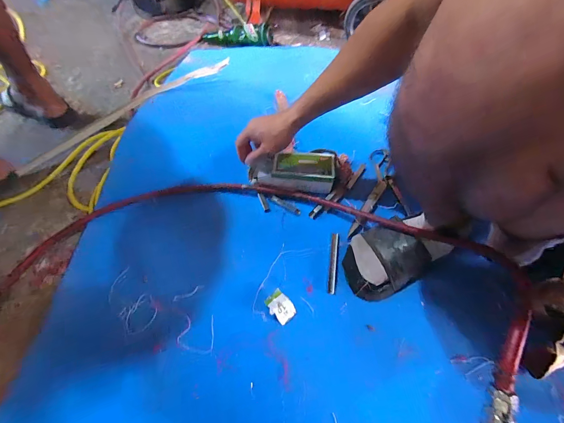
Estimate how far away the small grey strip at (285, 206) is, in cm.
52.1
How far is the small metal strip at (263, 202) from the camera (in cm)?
52.7
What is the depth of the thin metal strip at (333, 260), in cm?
45.1
